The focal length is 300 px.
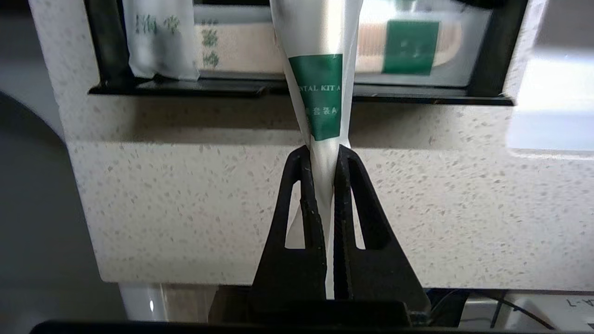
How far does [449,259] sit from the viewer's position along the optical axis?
0.255 metres

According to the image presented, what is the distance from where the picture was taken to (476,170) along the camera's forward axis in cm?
22.6

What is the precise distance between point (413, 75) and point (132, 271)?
0.260 m

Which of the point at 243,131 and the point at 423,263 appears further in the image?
the point at 423,263

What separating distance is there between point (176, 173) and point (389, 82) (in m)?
0.159

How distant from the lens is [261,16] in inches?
6.55

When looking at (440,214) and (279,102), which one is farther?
(440,214)

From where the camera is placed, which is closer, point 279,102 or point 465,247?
point 279,102

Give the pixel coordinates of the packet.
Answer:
(320, 93)

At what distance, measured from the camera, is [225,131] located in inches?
8.27

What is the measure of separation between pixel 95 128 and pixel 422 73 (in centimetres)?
21.6

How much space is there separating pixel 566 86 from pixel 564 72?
1.1 centimetres

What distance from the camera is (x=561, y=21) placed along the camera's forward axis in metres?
0.192

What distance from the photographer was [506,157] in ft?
0.732

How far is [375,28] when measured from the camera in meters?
0.166

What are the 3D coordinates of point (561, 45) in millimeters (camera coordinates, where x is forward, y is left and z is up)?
(197, -174, 83)

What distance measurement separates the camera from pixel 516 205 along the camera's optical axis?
237 millimetres

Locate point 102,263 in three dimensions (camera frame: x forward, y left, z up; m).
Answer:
(0.248, 0.162, -0.077)
